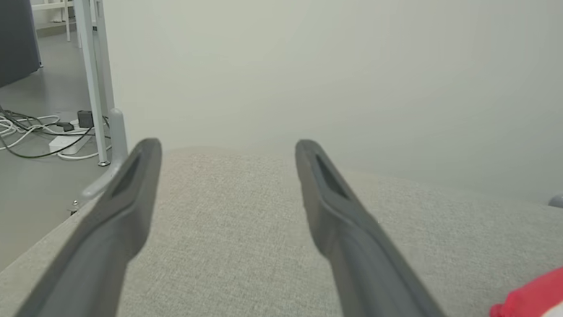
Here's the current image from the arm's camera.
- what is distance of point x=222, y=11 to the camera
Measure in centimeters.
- 68.5 centimeters.
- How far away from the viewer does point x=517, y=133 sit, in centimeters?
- 64.8 centimeters.
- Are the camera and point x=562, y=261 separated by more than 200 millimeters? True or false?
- True.
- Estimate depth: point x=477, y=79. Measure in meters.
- 0.624 meters.
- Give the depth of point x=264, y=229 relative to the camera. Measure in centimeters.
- 33.3 centimeters.
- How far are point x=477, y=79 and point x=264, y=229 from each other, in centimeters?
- 49.2 centimeters.
